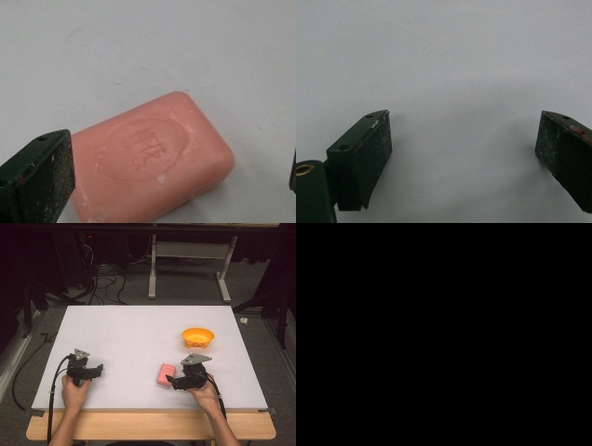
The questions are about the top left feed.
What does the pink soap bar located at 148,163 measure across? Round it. Approx. 7 cm
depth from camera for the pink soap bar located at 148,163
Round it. Approx. 12 cm
